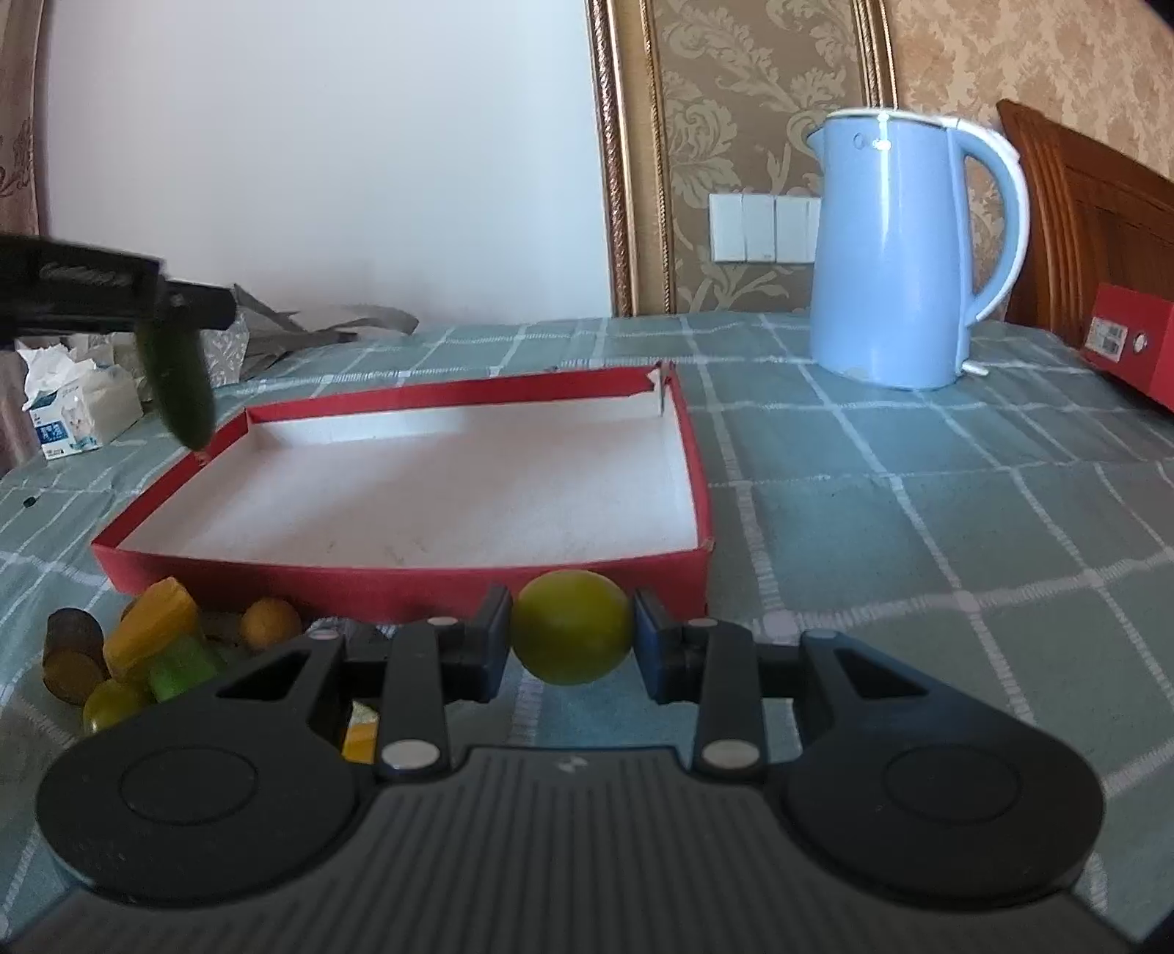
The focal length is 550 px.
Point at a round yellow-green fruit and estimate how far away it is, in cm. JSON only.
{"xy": [573, 635], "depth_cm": 12.0}
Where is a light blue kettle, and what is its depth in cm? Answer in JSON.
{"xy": [905, 257], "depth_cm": 35.4}
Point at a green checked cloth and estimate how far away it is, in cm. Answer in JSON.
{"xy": [916, 528], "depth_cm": 22.8}
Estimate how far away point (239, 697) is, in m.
0.067
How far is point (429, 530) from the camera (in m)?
0.266
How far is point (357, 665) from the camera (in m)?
0.084
